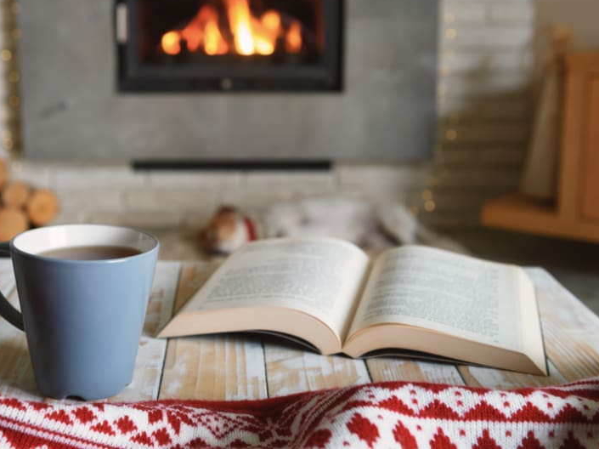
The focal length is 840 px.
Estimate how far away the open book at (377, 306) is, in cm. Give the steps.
Edge pixels: (158, 333), (548, 369)
Physical size ≈ 34.8 cm
Apparent size = √((548 − 158)² + (369 − 333)²) = 392 px
Distance from the camera = focal length × physical size ÷ apparent size = 840 × 34.8 ÷ 392 = 74.6 cm
